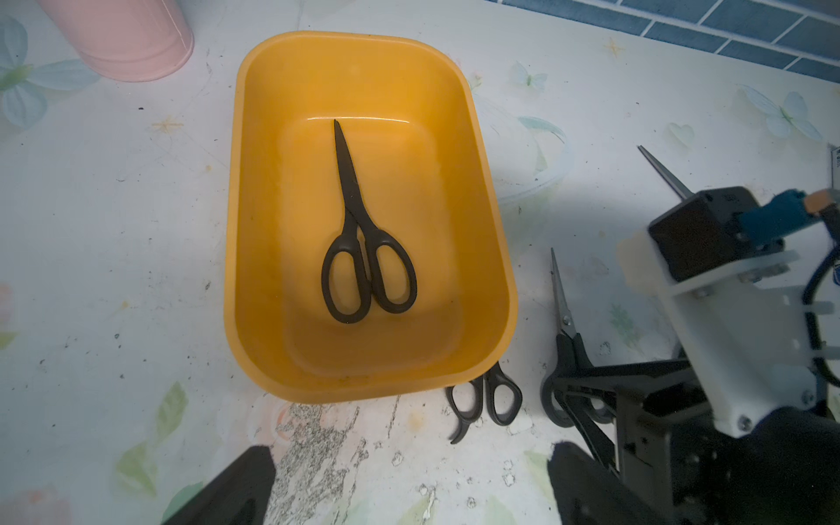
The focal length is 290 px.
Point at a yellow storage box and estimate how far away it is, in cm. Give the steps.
Pixel: (232, 218)
Edges: (227, 216), (501, 221)
Apparent size = √((501 - 227)² + (221 - 216)²) = 274 px
Real size ≈ 16.3 cm
Distance = focal length · real size / apparent size = 290 · 16.3 / 274 = 17.3 cm
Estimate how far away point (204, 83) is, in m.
0.26
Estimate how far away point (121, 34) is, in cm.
22.5
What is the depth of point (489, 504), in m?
0.20
